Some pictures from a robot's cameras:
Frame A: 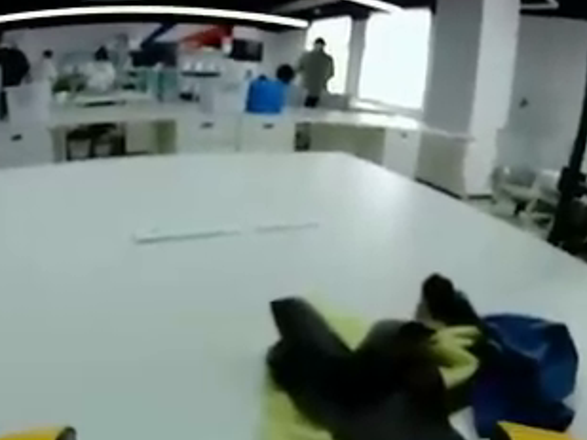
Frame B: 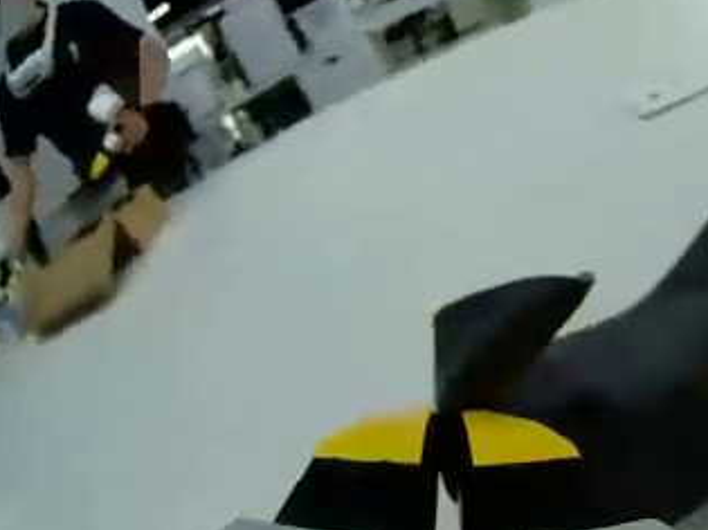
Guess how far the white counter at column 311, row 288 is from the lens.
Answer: About 43 centimeters.
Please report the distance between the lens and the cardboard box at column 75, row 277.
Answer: 77 centimeters.
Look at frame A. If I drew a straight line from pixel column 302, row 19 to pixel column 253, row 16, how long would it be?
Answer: approx 85 centimeters
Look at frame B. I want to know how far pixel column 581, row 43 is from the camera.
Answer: Its depth is about 56 centimeters.
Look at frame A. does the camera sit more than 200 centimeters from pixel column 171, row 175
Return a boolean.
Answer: False
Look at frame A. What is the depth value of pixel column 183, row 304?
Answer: 39 centimeters or so.
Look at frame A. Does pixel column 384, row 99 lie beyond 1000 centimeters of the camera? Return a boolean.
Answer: False
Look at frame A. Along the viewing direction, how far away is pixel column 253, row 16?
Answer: Its depth is about 626 centimeters.
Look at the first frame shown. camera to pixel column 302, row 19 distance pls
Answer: Roughly 643 centimeters from the viewpoint.
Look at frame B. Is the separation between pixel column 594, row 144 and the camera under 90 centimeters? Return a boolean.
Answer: True
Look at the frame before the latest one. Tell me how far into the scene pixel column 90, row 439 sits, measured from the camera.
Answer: Pixel column 90, row 439 sits about 21 centimeters away.
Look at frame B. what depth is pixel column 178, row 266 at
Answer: Somewhere near 68 centimeters.
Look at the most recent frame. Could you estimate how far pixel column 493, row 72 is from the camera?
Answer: Roughly 64 centimeters from the viewpoint.
